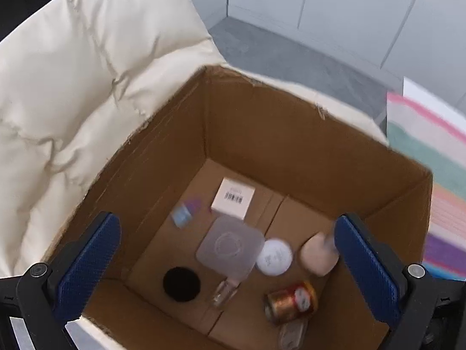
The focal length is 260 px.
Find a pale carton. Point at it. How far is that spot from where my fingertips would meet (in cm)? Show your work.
Where the fingertips would meet: at (225, 208), depth ~ 13.1 cm
Pale carton: at (233, 198), depth ~ 37.3 cm
Forward = object depth - fingertip depth = 37.3 - 13.1 = 24.2 cm
Right of the fingertips ~ 1.0 cm
Down from the fingertips ~ 4.8 cm
Total distance = sqrt(forward**2 + right**2 + down**2) = sqrt(24.2**2 + 1.0**2 + 4.8**2) = 24.7 cm
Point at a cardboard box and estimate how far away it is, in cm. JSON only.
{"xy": [313, 124], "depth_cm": 27.3}
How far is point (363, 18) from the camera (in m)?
0.966
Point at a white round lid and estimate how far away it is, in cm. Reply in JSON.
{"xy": [273, 256], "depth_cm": 35.4}
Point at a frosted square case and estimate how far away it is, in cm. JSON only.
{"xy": [230, 246], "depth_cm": 34.6}
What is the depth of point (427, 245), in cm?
33.3
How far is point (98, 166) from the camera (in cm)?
35.6
